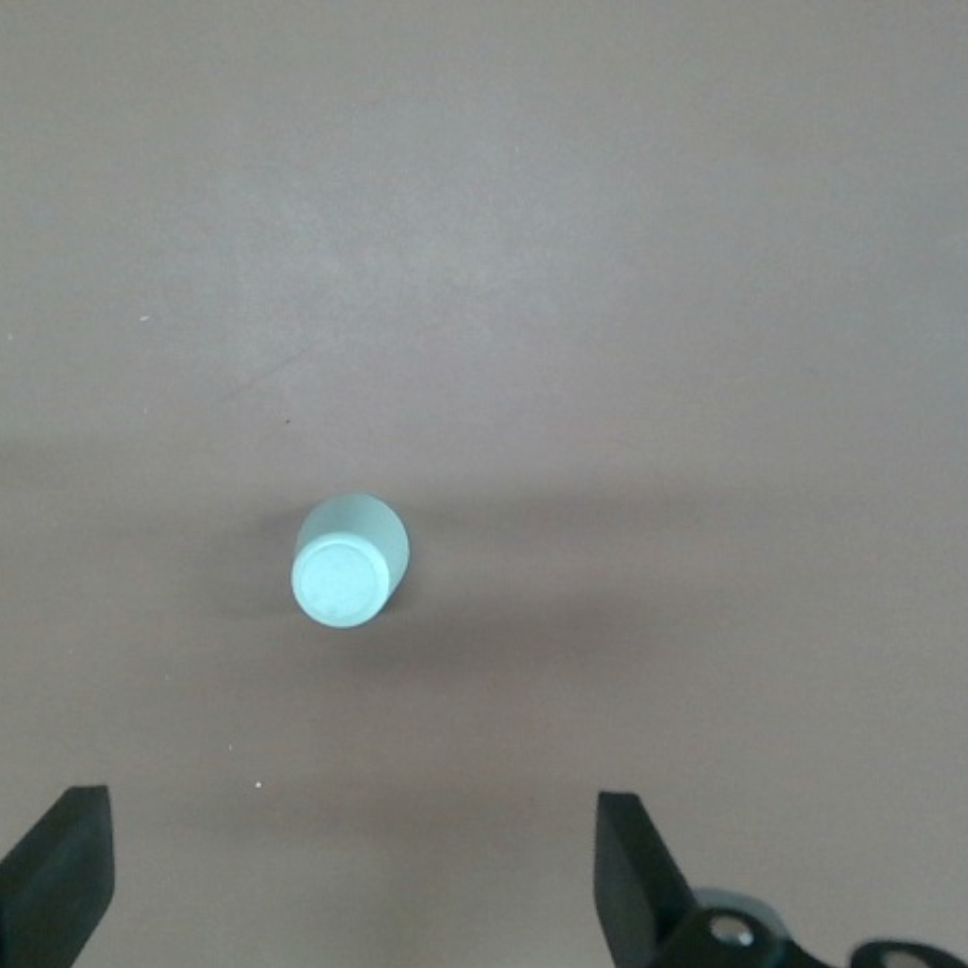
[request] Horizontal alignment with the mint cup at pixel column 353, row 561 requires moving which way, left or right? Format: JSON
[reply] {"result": "left"}
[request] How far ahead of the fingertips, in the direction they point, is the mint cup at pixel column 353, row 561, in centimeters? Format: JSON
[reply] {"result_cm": 29.2}
